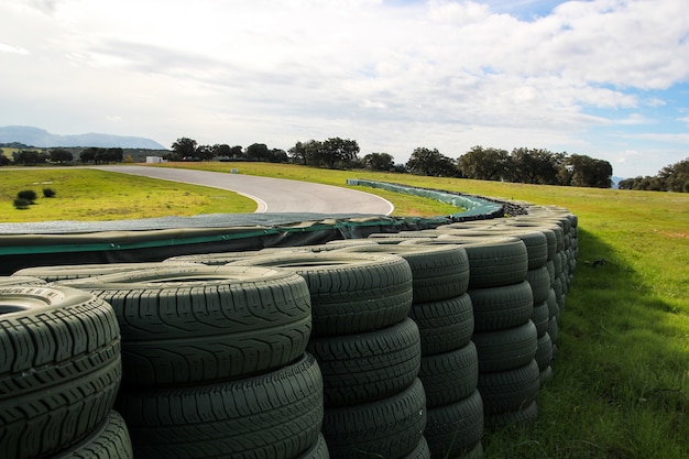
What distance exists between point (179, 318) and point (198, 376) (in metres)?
0.27

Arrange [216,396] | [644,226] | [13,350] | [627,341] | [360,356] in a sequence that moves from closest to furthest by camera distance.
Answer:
[13,350] < [216,396] < [360,356] < [627,341] < [644,226]

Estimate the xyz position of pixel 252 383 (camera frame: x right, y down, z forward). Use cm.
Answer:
(-39, 66, 262)

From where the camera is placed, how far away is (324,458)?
115 inches

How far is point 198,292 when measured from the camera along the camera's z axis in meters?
2.49

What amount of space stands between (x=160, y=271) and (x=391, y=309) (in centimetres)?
128

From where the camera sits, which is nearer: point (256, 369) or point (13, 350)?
point (13, 350)

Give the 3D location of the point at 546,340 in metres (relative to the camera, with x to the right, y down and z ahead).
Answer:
(1.92, 1.06, 5.84)

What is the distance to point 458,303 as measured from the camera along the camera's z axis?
4230 mm

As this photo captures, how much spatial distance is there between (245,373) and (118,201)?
17.9m

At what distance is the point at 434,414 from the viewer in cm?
406

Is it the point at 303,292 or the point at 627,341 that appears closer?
the point at 303,292

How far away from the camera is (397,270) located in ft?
11.4

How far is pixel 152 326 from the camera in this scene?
2.42 meters

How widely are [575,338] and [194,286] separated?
6270 mm

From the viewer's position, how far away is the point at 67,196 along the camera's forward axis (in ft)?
71.5

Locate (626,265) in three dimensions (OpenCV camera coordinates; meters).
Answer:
(6.24, 0.80, 13.58)

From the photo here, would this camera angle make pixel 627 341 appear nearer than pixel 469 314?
No

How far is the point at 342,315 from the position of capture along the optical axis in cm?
325

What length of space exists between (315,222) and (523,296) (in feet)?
15.9

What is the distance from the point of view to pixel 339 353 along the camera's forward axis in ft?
10.8

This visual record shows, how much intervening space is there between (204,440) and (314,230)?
669cm

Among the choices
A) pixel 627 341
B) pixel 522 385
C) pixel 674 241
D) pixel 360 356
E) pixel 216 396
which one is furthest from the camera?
pixel 674 241
